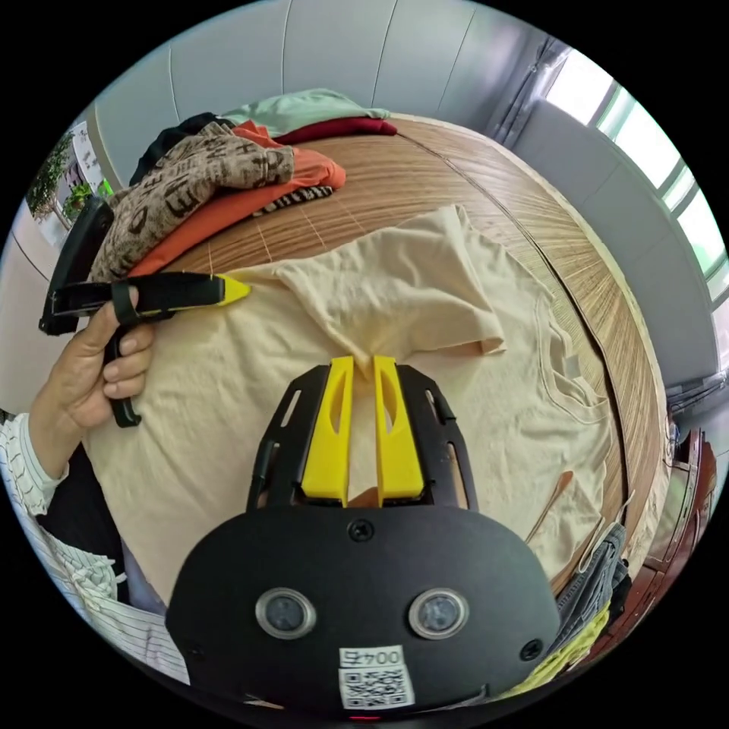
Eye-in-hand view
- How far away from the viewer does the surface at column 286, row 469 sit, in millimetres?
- It's about 63 millimetres away.
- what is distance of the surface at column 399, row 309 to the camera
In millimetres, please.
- About 175 millimetres.
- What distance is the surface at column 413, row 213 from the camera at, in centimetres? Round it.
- 25 centimetres, roughly.
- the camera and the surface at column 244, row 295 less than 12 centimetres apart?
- no
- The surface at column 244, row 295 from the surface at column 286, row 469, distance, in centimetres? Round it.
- My estimate is 18 centimetres.
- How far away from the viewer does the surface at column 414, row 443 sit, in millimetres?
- I'd estimate 73 millimetres.
